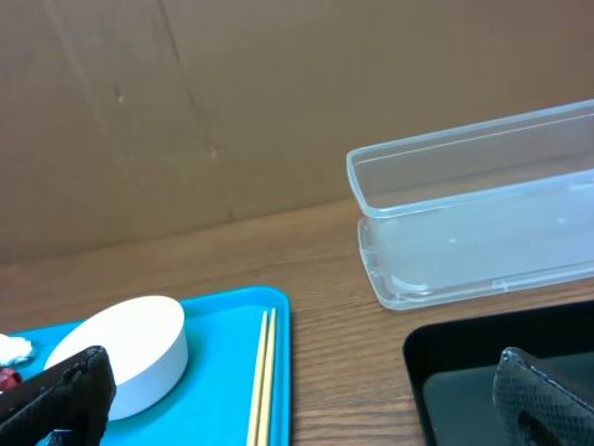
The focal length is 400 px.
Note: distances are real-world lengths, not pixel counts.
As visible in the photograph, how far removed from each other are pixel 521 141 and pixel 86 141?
0.600 m

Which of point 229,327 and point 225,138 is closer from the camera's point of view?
point 229,327

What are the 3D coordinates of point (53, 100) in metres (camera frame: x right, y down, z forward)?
(-0.347, -0.174, 0.571)

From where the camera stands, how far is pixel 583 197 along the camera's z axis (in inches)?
13.04

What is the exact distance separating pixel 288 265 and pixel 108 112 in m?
0.346

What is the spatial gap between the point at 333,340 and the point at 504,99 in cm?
43.5

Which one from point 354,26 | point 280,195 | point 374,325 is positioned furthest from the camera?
point 280,195

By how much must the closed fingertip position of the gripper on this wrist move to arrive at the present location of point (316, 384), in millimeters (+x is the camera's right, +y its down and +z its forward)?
(15, 96, 230)

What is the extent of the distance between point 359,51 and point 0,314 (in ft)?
1.994

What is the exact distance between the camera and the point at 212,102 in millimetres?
571

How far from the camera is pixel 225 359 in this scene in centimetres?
36.8

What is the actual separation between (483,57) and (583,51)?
0.444 ft

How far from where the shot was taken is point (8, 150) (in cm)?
60.7

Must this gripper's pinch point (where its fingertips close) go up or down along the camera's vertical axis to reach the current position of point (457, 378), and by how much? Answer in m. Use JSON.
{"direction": "down", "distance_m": 0.081}

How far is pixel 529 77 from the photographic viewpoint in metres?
0.553

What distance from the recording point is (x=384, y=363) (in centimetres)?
32.8

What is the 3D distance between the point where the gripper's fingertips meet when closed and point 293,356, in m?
0.277

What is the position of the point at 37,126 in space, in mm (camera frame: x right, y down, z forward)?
(-381, -141, 589)

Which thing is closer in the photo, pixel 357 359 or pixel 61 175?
pixel 357 359

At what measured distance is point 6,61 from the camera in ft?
1.793

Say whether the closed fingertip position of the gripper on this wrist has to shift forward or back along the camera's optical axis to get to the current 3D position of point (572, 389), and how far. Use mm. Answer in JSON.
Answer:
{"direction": "back", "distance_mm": 25}

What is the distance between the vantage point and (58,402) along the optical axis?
2.98 inches

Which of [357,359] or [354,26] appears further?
[354,26]

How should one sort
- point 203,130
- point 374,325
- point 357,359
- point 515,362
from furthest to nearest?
point 203,130, point 374,325, point 357,359, point 515,362

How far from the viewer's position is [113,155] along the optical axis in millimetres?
609

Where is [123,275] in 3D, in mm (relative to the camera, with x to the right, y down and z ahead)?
(-249, 75, 576)
